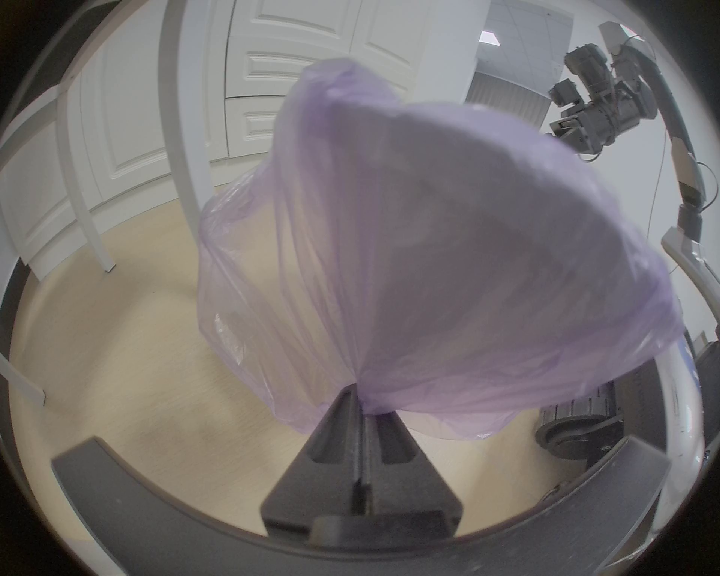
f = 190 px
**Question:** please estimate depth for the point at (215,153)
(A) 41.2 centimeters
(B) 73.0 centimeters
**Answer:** A

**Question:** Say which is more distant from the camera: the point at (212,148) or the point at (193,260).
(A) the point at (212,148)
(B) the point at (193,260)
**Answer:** A

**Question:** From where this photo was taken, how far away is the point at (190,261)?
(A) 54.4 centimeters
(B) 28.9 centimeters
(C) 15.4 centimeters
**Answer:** B

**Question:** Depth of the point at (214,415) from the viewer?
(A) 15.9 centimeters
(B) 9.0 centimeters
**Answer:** A

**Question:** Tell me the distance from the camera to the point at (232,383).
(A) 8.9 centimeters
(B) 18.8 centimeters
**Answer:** B

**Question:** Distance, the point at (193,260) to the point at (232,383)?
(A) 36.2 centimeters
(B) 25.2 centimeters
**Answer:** B

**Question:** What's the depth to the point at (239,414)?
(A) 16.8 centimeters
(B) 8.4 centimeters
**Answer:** A

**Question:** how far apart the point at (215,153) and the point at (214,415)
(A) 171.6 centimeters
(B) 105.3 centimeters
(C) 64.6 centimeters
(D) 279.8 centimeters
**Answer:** C

